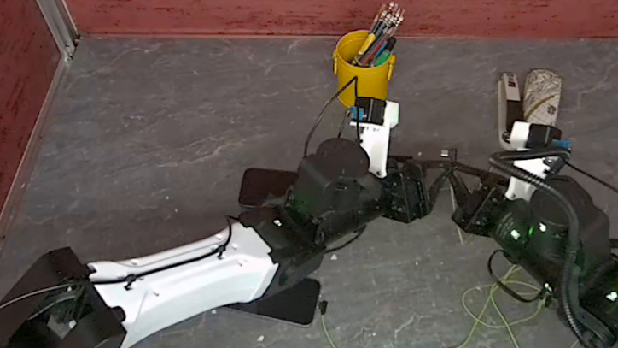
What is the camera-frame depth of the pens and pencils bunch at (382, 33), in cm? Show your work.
Edge pixels: (369, 64), (396, 2)
Real span: about 11.5 cm
Span in the image = sqrt((396 - 369)^2 + (64 - 2)^2) = 68 px
Focal length: about 620 px
Distance = focal length * real span / span in the image = 620 * 11.5 / 68 = 104.9 cm
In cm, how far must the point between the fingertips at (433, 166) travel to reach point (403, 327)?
25.2
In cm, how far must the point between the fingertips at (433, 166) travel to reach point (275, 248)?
27.4
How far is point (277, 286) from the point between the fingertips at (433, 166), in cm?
27.5
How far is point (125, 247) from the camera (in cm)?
95.7
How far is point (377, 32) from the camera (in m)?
1.043
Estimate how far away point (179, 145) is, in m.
1.078
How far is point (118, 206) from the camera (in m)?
0.994
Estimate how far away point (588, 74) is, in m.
1.198
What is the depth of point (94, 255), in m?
0.945
